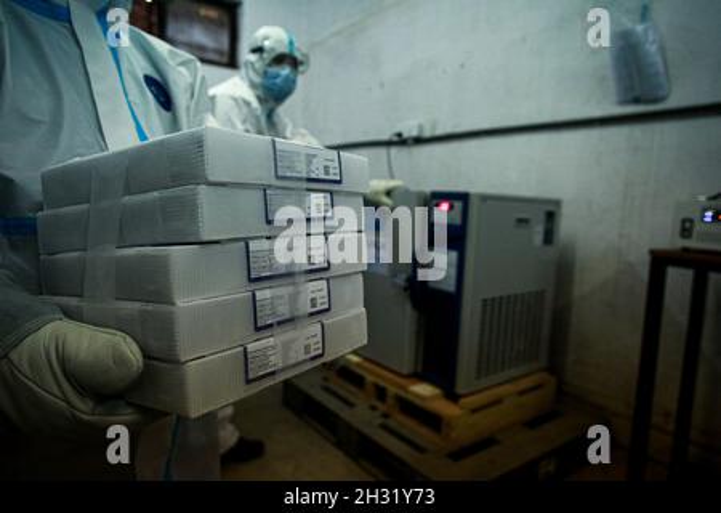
<question>Assess if point (x=90, y=119) is at a larger distance from the camera than the person in white ppe suit seen at (x=258, y=119). Reply YES or NO.</question>
<answer>NO</answer>
<question>From this vantage point, how far off is point (x=47, y=13), in cm? Tell me briefly.</question>
<answer>Estimated at 88.5 centimetres.</answer>
<question>Measured from the camera, is point (x=632, y=82) farther than point (x=20, y=165)? Reply YES or NO.</question>
<answer>YES</answer>
<question>dist the person in white ppe suit seen at (x=258, y=119) to point (x=20, y=165), in cm? Tell me briefly.</question>
<answer>Close to 126.5 centimetres.</answer>
<question>Tell me the distance between point (x=90, y=119) and point (x=47, y=13). Use cm. Tell me briefly.</question>
<answer>Straight line: 20.3 centimetres.</answer>
